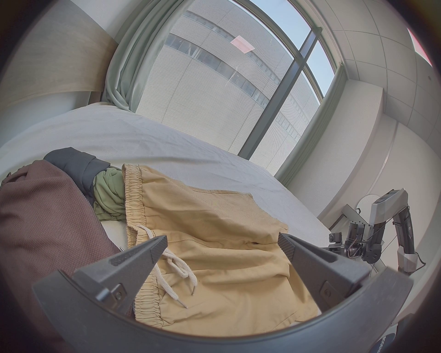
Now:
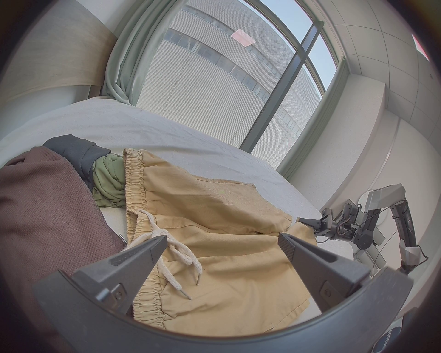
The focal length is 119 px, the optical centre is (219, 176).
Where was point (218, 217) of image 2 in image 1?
[214, 231]
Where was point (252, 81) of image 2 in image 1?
[251, 86]
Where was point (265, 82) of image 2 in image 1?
[264, 88]
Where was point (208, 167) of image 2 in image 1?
[206, 177]
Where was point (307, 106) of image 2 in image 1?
[305, 111]
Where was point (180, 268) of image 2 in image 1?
[177, 280]
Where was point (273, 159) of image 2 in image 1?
[272, 164]
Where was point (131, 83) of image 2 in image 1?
[131, 89]
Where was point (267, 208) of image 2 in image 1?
[263, 217]
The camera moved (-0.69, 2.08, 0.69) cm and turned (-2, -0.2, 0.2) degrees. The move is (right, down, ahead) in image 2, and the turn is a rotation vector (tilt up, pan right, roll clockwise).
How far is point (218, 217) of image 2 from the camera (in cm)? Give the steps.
Same point in image 1: (214, 231)
Lens distortion: small
With the camera's turn undone = (214, 231) rotated by (2, 0.2, -0.2) degrees = (215, 226)
Shift in y = 226 - 217 = 9 px, too small to triangulate
Depth: about 19.7 cm
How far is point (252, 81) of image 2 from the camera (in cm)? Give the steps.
Same point in image 1: (251, 86)
Lens distortion: too large to triangulate
Depth: about 107.3 cm
